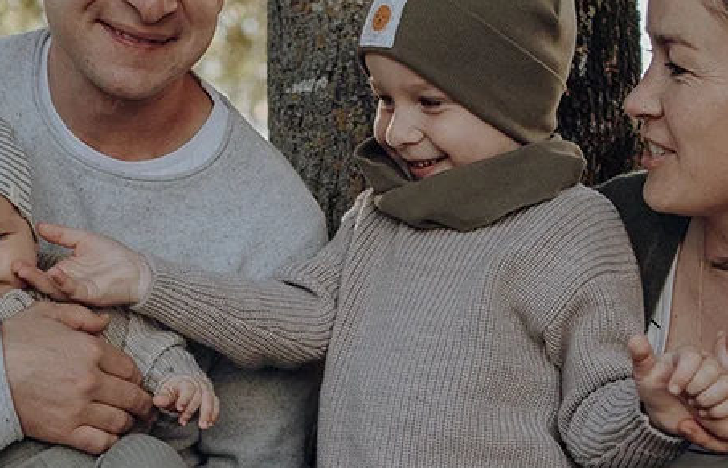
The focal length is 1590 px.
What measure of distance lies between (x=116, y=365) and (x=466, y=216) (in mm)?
644

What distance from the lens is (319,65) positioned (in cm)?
328

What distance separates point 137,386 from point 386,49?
72cm

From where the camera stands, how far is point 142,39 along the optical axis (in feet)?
9.41

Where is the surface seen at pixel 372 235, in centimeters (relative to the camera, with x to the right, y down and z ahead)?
(1, 0, 285)

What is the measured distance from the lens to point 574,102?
10.6 ft

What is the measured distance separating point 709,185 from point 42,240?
1.15m

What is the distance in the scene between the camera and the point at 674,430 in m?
2.34

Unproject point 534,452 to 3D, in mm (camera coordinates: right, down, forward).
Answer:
(275, 354, 2568)

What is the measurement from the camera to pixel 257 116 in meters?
11.7

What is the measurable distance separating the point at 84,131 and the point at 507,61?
81cm

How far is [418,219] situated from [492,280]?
0.60 ft

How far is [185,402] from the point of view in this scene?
2621mm

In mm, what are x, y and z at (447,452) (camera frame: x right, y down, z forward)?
(135, 353, 2559)

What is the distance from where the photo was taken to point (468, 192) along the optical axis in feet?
8.89

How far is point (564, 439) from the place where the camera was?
2.57 m

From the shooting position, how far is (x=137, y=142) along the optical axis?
9.81 feet

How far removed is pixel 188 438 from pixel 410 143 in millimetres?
664
